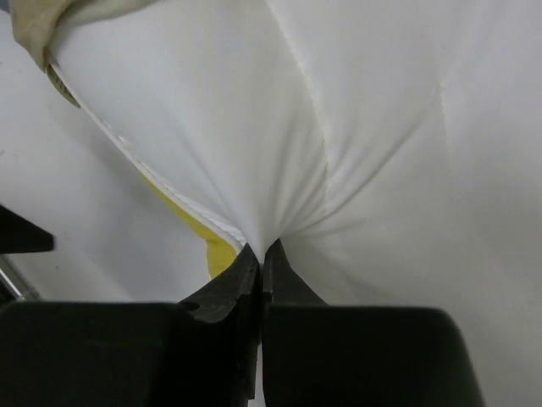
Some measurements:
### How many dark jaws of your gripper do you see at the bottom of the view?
There are two dark gripper jaws at the bottom of the view.

### camera to the surface at (242,68) distance pls
Measure in millimeters. Digits only.
218

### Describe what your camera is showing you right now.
My black gripper is pinching a large piece of white fabric, which creases and folds out from where it is held. A strip of yellow shows beside the fabric's edge, and some khaki-coloured material is at the top left. The surface behind is pale, with a dark object poking in from the left edge.

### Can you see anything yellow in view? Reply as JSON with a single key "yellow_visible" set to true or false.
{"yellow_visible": true}

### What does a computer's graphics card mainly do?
A graphics card mainly does the calculations needed to draw images and video on a screen.

### Judge whether the surface at (480,231) lies more than 500 millimeters away from the camera.
no

### Looking at this photo, what's the depth of the spot at pixel (382,127) (millimeters)? Digits only.
227

